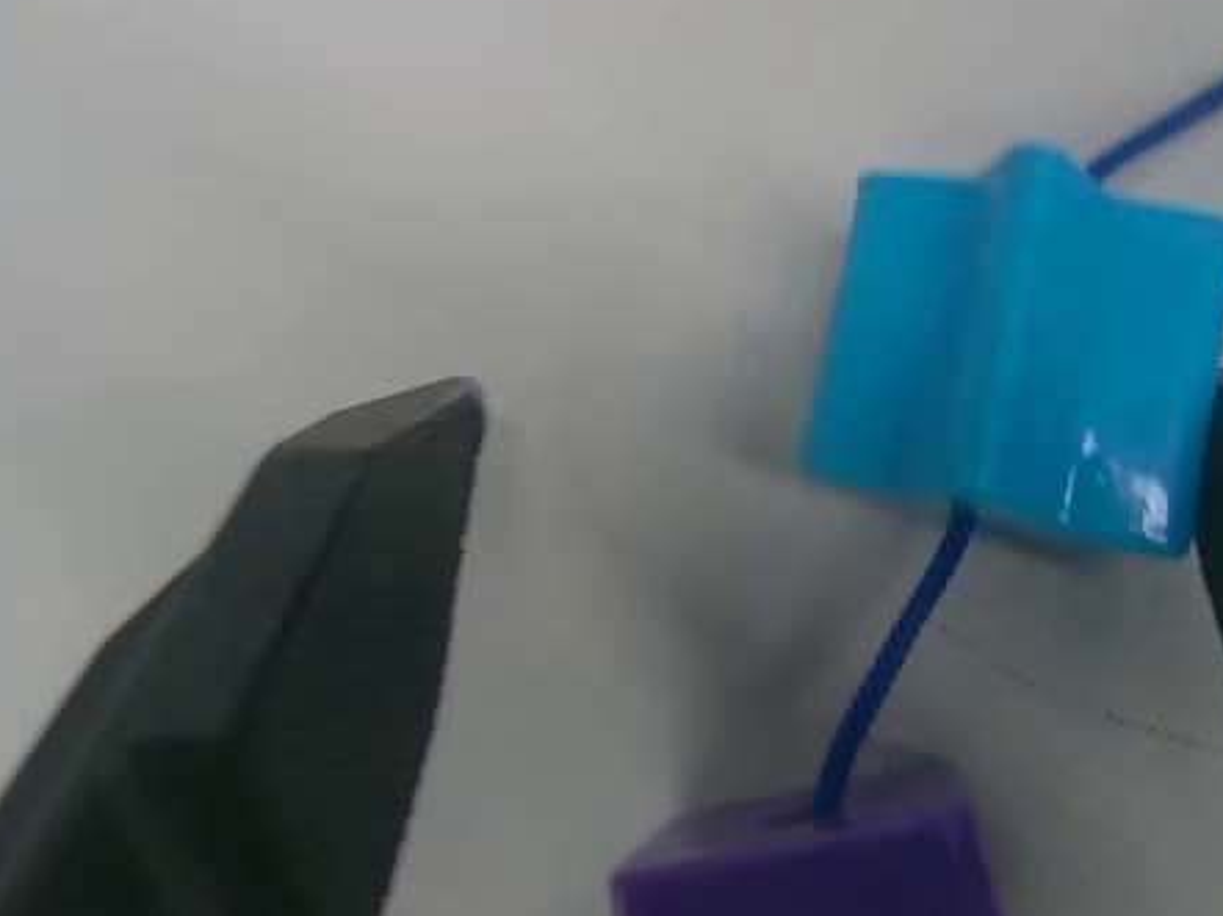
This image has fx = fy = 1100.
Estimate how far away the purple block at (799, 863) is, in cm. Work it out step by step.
Real size ≈ 2.8 cm
Endpoints: (623, 863), (986, 863)
Apparent size = 986 − 623 = 363 px
Depth = focal length × real size / apparent size = 1100 × 2.8 / 363 = 8.5 cm
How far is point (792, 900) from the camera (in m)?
0.082
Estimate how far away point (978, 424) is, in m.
0.083
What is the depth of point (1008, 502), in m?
0.083
